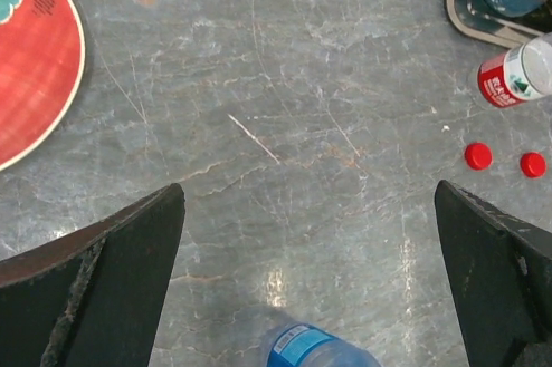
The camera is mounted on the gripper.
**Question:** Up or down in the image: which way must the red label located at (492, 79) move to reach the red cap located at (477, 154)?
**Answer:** Down.

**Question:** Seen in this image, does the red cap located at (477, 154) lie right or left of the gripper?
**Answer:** Right.

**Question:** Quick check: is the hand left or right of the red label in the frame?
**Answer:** Left.

